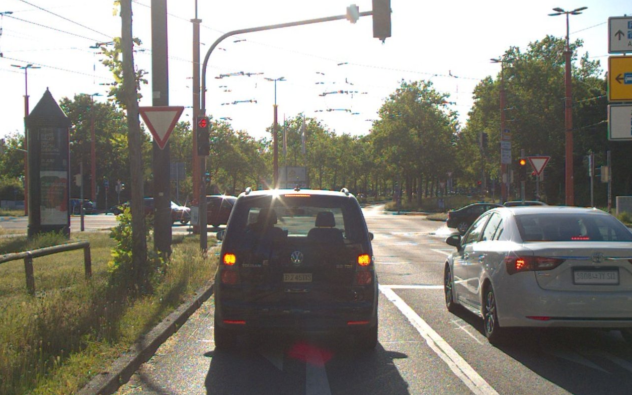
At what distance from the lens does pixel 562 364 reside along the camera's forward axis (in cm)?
787

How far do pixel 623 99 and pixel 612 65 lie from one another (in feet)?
3.12

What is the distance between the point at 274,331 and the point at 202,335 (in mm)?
1462

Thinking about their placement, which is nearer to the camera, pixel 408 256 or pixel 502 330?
pixel 502 330

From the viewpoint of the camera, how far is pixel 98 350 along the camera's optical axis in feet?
24.7

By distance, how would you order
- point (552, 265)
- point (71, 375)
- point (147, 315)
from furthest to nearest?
1. point (147, 315)
2. point (552, 265)
3. point (71, 375)

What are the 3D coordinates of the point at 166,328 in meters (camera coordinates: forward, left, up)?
(8.92, 1.64, -1.38)

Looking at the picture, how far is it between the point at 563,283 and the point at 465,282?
2563 mm

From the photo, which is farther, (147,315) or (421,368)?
(147,315)

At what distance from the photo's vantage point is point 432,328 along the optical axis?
32.3 feet

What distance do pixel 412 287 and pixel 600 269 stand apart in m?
6.63

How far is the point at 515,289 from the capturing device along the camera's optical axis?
8446 mm

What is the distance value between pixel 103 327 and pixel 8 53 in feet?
49.6

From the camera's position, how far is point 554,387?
267 inches

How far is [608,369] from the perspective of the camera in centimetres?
754

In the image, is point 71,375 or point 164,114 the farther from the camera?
point 164,114

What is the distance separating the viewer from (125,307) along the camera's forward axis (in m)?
9.61

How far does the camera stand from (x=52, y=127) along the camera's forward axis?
29.7 metres

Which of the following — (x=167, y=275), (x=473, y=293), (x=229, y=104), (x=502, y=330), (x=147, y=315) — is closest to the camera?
(x=502, y=330)

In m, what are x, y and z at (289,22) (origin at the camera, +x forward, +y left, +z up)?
(17.62, 0.58, 3.61)

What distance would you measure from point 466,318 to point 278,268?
4.18 metres

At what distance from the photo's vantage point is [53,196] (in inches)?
1169

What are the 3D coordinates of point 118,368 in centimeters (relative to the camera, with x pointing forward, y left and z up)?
(681, 166, -137)
